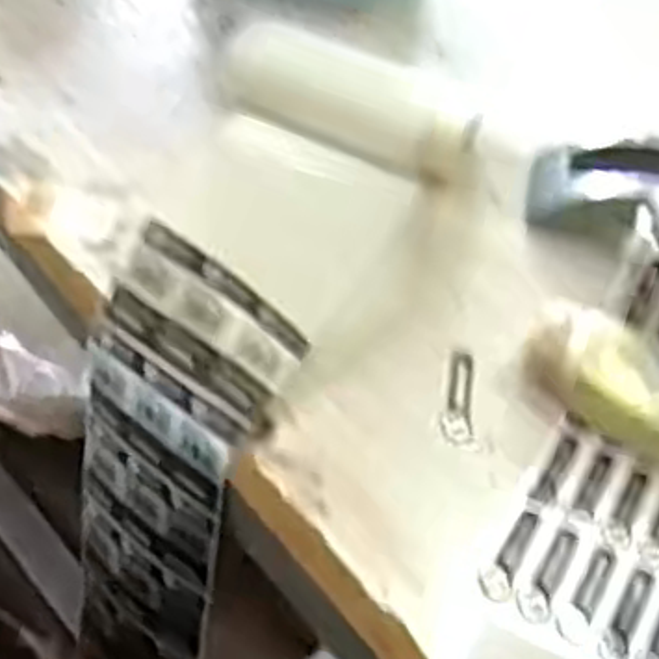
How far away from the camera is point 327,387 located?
1.847 feet

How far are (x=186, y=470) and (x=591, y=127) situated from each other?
326mm

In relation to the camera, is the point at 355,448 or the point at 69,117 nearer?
the point at 355,448

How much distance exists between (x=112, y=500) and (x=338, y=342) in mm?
148

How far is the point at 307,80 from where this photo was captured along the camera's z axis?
0.676 metres

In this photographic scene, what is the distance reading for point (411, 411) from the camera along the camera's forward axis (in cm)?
56.4

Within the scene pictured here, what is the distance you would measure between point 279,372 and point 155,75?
0.743ft

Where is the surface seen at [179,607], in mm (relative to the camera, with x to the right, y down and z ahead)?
(-78, 145, 606)

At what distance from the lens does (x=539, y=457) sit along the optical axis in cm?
55.1

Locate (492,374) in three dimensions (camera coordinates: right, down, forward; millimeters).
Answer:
(81, 22, 584)

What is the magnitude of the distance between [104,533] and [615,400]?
0.279 m

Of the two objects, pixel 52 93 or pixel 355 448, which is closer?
pixel 355 448

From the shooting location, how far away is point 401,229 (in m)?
0.629

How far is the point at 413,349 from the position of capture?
1.924ft

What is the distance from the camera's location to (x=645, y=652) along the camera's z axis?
480 millimetres

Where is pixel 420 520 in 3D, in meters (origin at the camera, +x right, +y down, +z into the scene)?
(0.041, 0.086, 0.521)

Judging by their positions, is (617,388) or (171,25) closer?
(617,388)

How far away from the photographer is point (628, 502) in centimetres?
54.1

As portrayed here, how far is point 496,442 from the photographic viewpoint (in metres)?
0.557

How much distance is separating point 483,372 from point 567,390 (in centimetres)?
4.3
